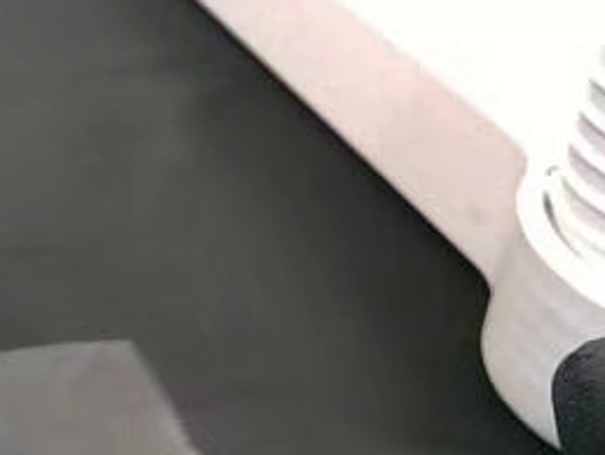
So how far away from us is pixel (338, 245) in this picture? Use a full sentence. Answer: The distance between the camera and pixel (338, 245) comes out to 224 mm.
Can you tell how far pixel (109, 15) is from the camera? Use a full sentence. Answer: In camera coordinates, pixel (109, 15) has a depth of 302 mm.
How far does the camera sit from pixel (392, 322)? Use a full sentence. Answer: Pixel (392, 322) has a depth from the camera of 205 mm.
How far does pixel (411, 247) lie from the point of view of this shot? Use a full sentence. Answer: In this image, the depth of pixel (411, 247) is roughly 225 mm.
For this photo, is pixel (120, 331) or pixel (585, 367) closer to the camera? Use a full sentence. Answer: Checking pixel (120, 331) against pixel (585, 367), the one with less depth is pixel (585, 367).
Between pixel (510, 158) and pixel (120, 331), what's the distance? Use a full sentence. Answer: The distance from pixel (510, 158) to pixel (120, 331) is 85 mm.
From this vantage point, how far off is pixel (510, 158)? Use a full sentence. Answer: As far as I can tell, pixel (510, 158) is 190 mm from the camera.
Between pixel (585, 367) and pixel (338, 245), what's the distance? Use a full sentence. Answer: A straight line from pixel (585, 367) to pixel (338, 245) would be 127 mm long.
